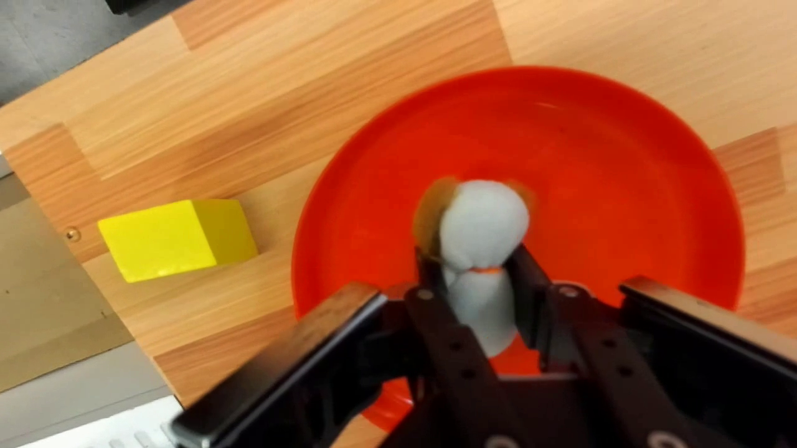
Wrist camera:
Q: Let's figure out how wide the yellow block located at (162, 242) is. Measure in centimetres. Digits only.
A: 2.9
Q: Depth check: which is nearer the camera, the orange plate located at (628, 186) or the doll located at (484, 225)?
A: doll
